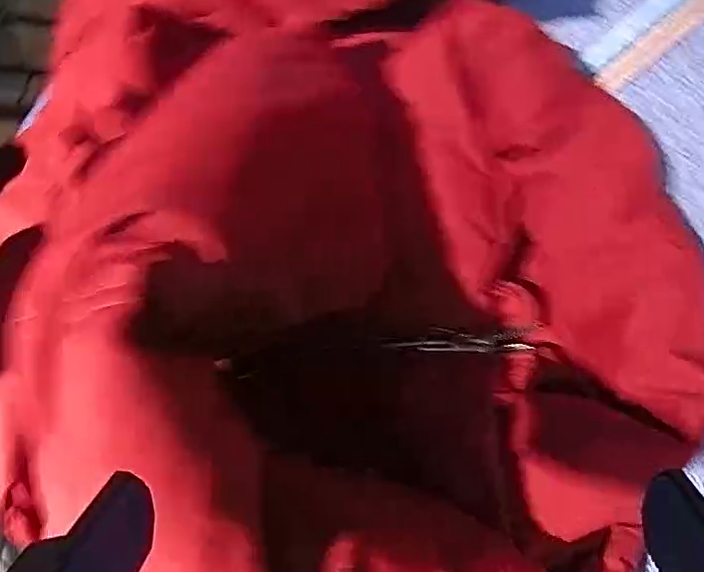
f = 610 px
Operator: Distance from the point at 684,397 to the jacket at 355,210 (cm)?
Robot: 16.9
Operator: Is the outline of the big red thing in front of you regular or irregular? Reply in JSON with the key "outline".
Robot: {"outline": "irregular"}
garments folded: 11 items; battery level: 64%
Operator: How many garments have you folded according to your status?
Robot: I have folded 11 items so far.
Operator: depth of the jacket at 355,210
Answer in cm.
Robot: 27.0
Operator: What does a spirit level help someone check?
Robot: A spirit level helps someone check whether a surface is perfectly horizontal or vertical.
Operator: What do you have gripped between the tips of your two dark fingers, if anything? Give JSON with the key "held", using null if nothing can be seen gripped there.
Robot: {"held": null}
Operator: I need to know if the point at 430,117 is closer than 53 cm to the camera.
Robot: yep
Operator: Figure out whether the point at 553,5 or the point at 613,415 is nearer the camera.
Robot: point at 613,415
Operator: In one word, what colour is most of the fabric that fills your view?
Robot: Red
